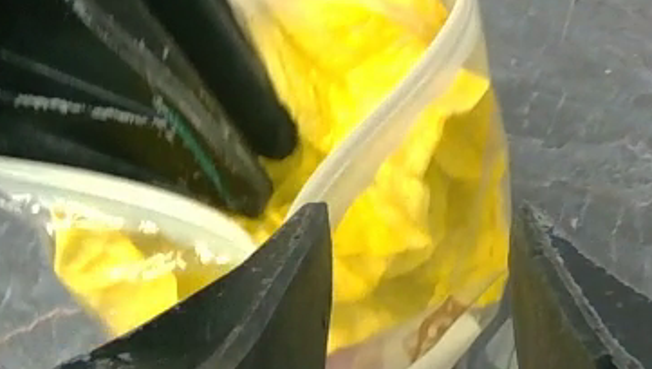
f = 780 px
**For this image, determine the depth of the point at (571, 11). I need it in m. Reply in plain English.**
From the viewpoint of this photo, the point at (571, 11) is 0.419 m away.

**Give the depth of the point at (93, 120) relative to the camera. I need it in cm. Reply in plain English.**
The camera is separated from the point at (93, 120) by 19.7 cm.

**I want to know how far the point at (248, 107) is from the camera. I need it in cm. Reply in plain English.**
From the viewpoint of this photo, the point at (248, 107) is 21.9 cm away.

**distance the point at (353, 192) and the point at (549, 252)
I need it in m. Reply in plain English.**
distance from the point at (353, 192) to the point at (549, 252) is roughly 0.066 m

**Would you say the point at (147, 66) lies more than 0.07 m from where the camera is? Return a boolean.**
True

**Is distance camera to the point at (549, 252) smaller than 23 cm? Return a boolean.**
True

